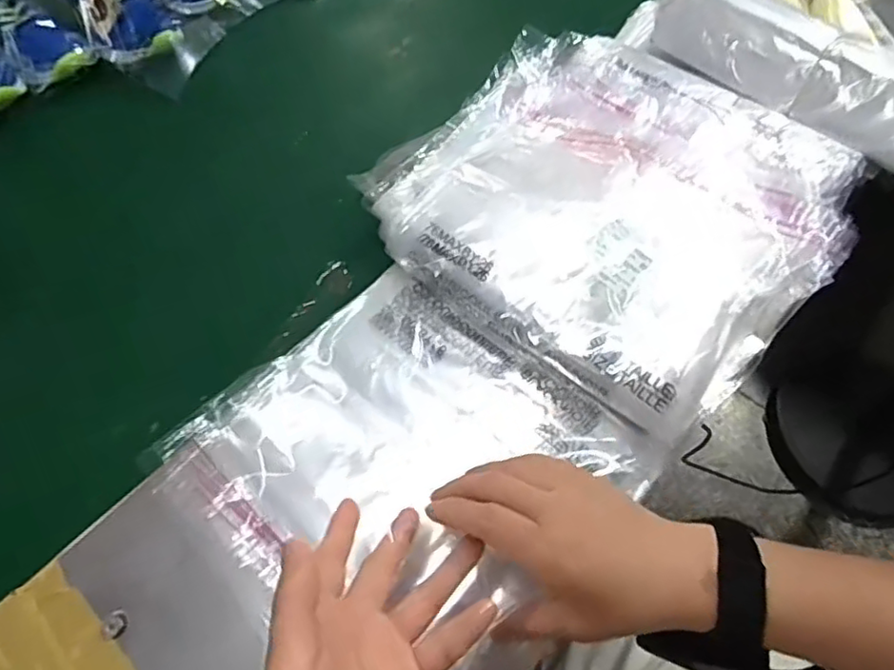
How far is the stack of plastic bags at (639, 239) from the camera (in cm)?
51.3
